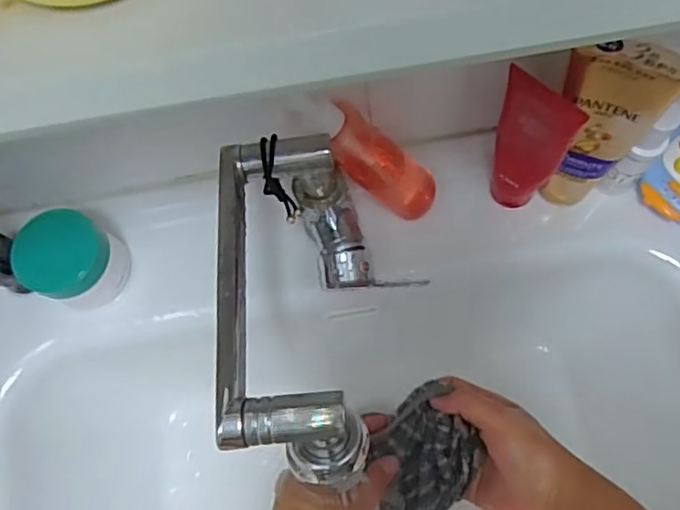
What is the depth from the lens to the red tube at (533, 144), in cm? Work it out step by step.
Edges: (560, 94), (494, 200)
Real span parallel to the image plane: about 9.4 cm
Apparent span = sqrt((560 - 494)^2 + (200 - 94)^2) = 125 px
Focal length: about 620 px
Depth = focal length * real span / apparent span = 620 * 9.4 / 125 = 46.6 cm
